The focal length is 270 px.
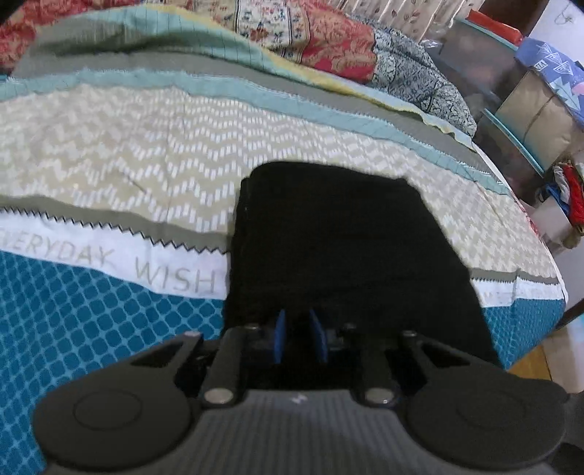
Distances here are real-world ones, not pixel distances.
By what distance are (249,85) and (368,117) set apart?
0.242m

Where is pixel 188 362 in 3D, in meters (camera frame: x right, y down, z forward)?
(-0.034, 0.034, 0.074)

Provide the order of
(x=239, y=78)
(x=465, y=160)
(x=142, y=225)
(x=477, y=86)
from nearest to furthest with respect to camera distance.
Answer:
1. (x=142, y=225)
2. (x=239, y=78)
3. (x=465, y=160)
4. (x=477, y=86)

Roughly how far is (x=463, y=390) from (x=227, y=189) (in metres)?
0.238

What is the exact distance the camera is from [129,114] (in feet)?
0.831

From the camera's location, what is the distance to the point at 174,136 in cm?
25.7

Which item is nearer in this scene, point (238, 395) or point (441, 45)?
point (238, 395)

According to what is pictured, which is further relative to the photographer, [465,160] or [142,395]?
[465,160]

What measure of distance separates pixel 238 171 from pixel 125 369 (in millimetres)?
233

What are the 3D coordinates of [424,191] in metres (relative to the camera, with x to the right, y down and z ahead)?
(0.188, -0.090, 0.373)

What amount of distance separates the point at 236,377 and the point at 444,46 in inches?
64.30

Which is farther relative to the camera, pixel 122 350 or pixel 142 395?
pixel 122 350

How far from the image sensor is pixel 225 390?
2.39 inches

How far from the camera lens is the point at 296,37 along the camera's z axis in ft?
1.544

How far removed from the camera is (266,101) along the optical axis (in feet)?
1.281

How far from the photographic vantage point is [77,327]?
4.74 inches

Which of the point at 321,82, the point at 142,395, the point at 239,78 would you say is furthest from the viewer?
the point at 321,82

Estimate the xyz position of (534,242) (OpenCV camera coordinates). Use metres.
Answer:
(0.590, -0.024, 0.495)

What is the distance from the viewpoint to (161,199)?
204 mm

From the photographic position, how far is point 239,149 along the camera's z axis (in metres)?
0.287

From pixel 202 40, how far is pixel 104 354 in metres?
0.565

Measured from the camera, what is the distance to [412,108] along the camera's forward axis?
0.625 metres

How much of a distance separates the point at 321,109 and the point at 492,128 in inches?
31.59
